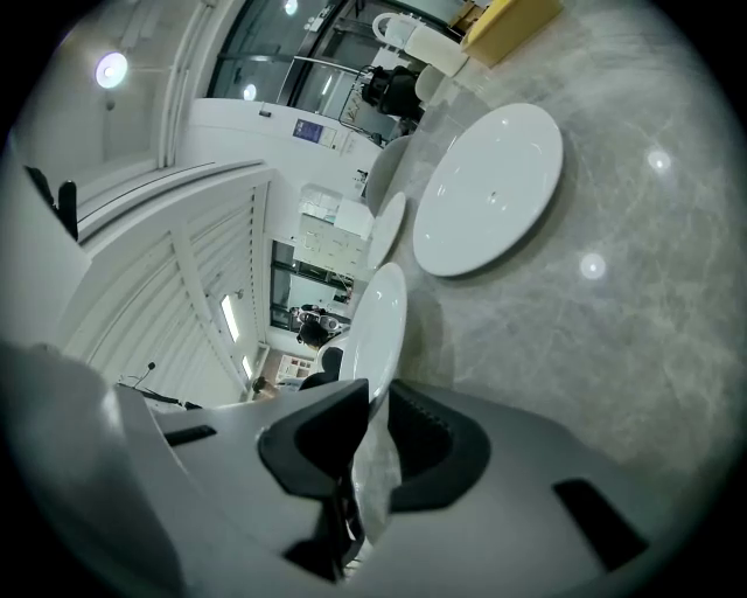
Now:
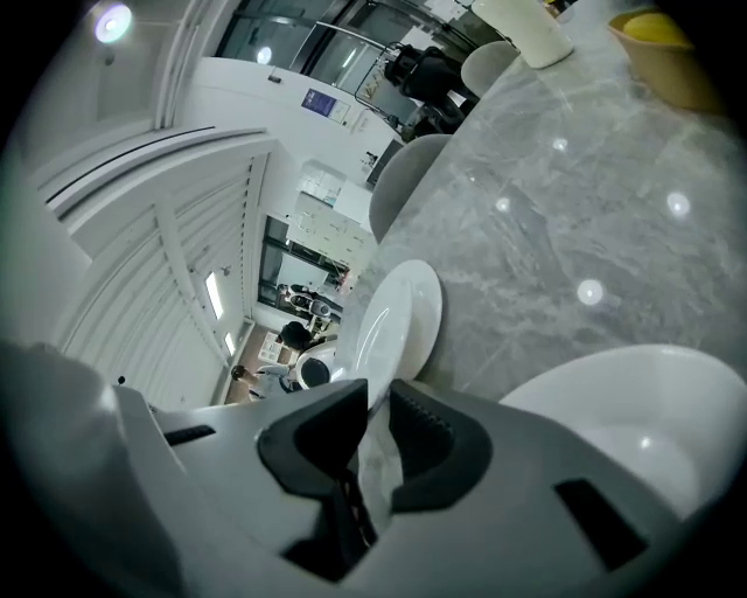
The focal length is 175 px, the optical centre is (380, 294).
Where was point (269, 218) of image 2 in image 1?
[274, 243]
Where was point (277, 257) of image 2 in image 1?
[285, 280]
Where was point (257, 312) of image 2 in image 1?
[271, 336]
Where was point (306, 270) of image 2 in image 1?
[314, 289]
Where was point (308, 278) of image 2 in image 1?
[318, 297]
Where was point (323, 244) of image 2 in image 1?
[329, 260]
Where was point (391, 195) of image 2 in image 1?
[380, 183]
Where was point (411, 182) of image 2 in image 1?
[392, 171]
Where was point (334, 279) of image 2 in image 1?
[342, 295]
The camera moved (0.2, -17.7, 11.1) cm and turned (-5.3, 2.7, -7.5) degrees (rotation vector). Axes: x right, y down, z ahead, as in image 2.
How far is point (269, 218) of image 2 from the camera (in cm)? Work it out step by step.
Same point in image 1: (274, 243)
Lens distortion: too large to triangulate
Depth by eye: about 321.0 cm
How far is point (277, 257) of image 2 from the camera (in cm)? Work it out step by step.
Same point in image 1: (285, 280)
Lens distortion: too large to triangulate
Depth by eye: about 376.5 cm
